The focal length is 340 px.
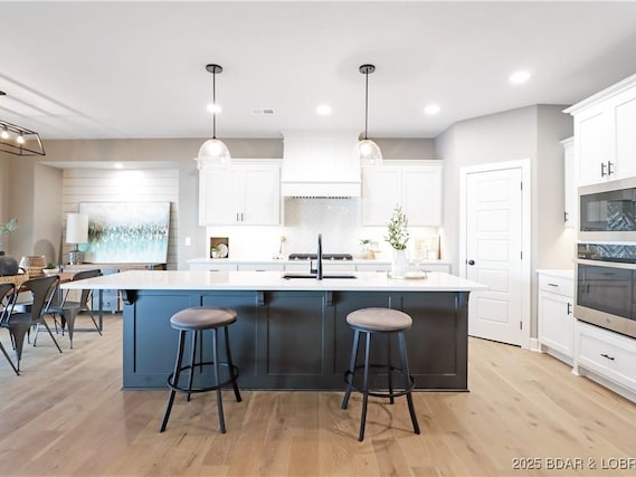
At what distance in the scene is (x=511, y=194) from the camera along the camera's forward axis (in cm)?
404

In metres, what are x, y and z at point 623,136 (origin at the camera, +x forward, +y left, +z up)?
(2.63, -2.34, 0.78)

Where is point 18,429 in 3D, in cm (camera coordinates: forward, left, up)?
(218, 195, -124)

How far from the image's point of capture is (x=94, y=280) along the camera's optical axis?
2553 millimetres

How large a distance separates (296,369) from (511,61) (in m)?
3.17

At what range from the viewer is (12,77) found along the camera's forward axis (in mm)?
3169

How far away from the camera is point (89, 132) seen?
4871 millimetres

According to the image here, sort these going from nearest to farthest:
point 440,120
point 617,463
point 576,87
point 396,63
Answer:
point 617,463
point 396,63
point 576,87
point 440,120

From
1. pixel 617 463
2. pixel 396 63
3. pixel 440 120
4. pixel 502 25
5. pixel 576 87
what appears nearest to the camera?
pixel 617 463

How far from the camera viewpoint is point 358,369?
107 inches

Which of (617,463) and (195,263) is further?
(195,263)

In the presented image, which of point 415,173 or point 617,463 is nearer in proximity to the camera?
point 617,463

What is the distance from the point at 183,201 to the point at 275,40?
3.28 m

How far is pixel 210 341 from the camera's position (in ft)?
8.99

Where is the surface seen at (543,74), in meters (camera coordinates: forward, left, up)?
(3.17, -2.09, 1.52)

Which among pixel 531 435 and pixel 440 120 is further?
pixel 440 120

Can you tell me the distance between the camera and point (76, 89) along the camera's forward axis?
3.46 meters

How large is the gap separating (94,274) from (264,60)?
321 cm

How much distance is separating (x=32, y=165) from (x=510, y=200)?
22.5 feet

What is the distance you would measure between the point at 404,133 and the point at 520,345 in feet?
10.4

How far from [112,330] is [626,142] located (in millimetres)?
5799

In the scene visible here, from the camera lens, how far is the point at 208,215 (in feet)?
16.2

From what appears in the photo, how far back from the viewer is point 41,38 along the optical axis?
256 cm
